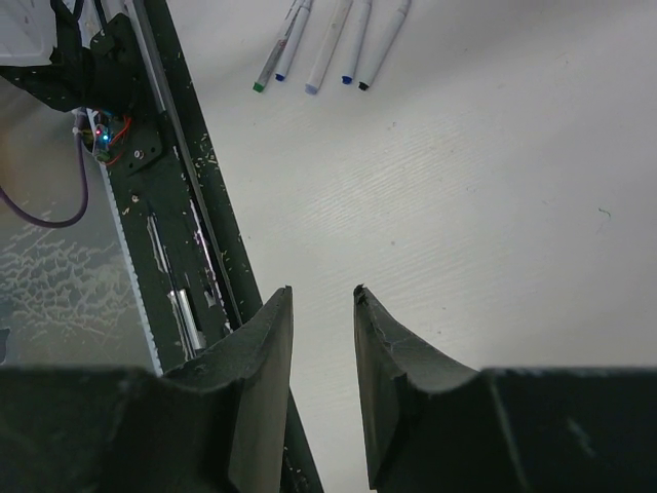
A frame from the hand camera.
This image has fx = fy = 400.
Q1. Is the white pen barrel at (359,31) beyond where the jaws end up after a 0.54 meters advance along their pointing direction? (Y/N)
A1. N

Q2. Is the white pen barrel at (359,31) to your left, gripper-wise? (Y/N)
A2. N

